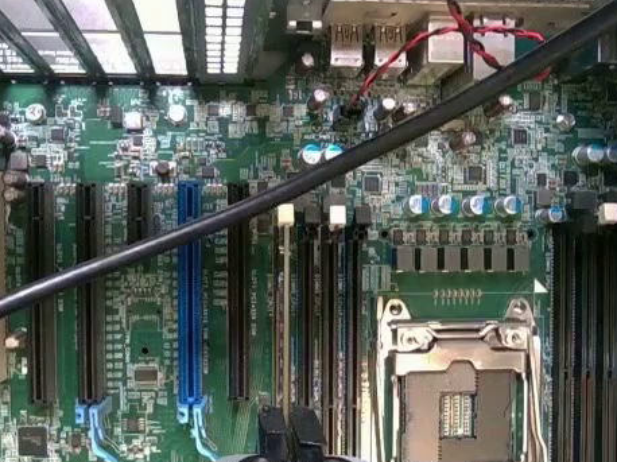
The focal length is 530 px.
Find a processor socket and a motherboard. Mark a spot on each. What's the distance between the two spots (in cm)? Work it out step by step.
Processor socket: pixel (458, 400), depth ≈ 23.1 cm
Motherboard: pixel (142, 307), depth ≈ 22.5 cm
Offset in the image plane ≈ 14.3 cm
Depth offset = 23.1 − 22.5 = 0.6 cm
Distance = √(offset in the image plane² + depth offset²) = √(14.3² + 0.6²) = 14.3 cm
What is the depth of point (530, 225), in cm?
23.3
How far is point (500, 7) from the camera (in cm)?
19.5
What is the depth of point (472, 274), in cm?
23.1
